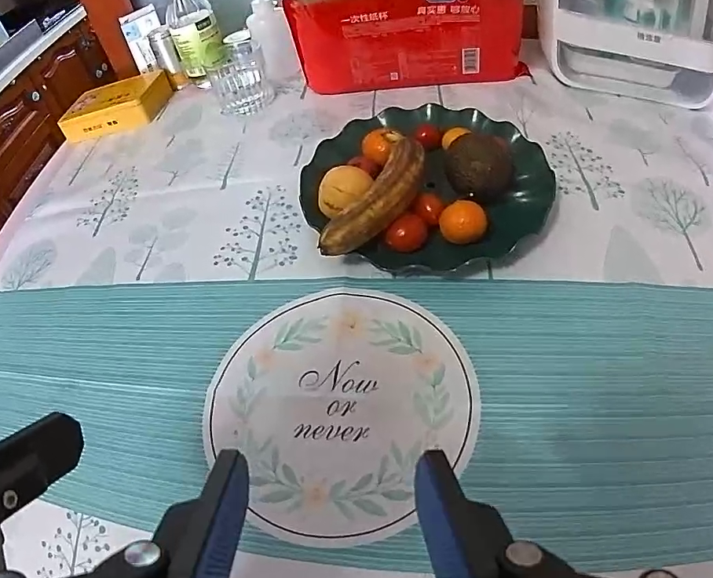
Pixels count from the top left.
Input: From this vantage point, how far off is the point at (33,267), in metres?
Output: ~0.500 metres
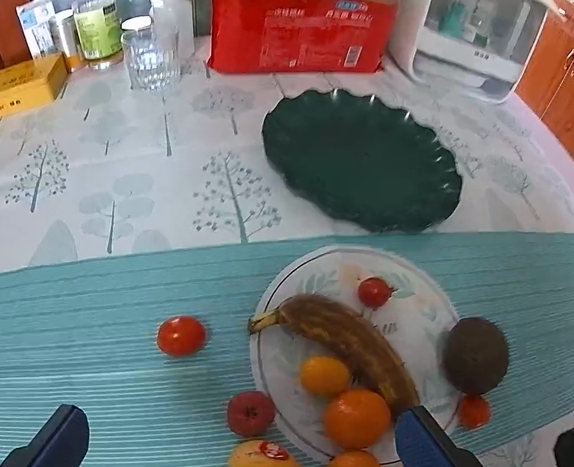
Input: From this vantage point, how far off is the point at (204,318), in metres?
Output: ~0.288 metres
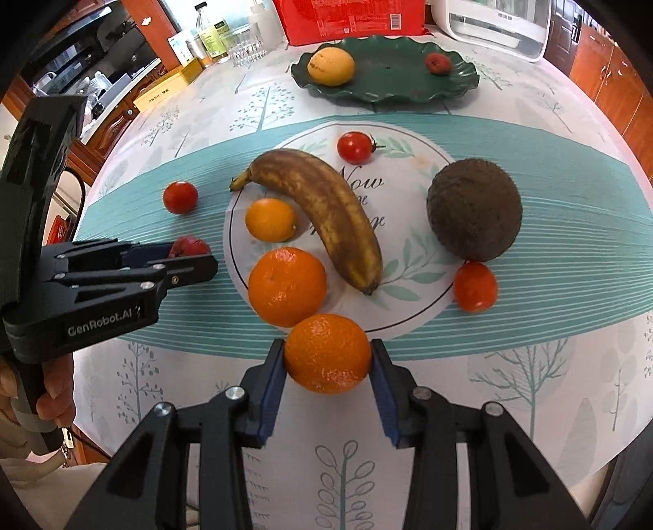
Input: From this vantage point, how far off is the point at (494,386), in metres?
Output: ~0.119 metres
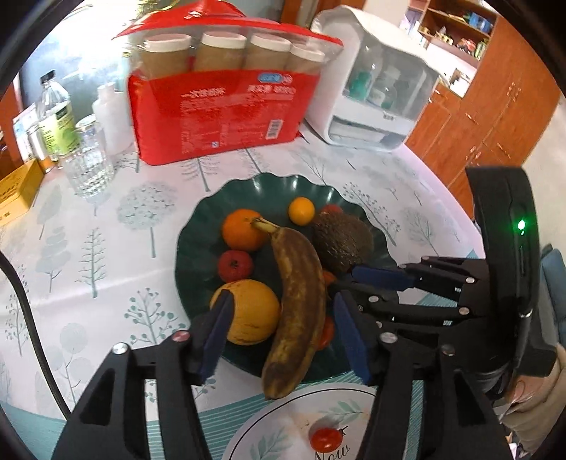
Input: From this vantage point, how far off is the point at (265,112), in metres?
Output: ~0.287 metres
